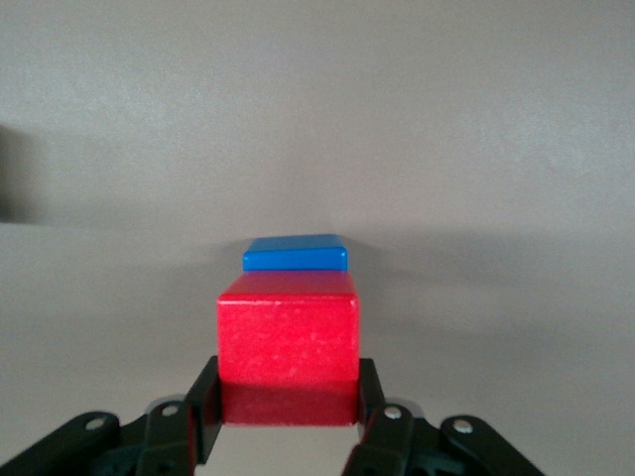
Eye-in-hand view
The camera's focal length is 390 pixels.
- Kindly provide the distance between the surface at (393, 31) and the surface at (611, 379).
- Somewhere around 25.9 cm.
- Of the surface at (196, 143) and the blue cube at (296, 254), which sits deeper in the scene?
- The surface at (196, 143), it's more distant.
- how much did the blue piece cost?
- can't tell from a photo
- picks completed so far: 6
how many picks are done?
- 6 picks
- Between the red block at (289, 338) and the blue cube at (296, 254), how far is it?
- ~5.4 cm
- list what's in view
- red block, blue block, black gripper fingers, grey surface
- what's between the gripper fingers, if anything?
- a red block
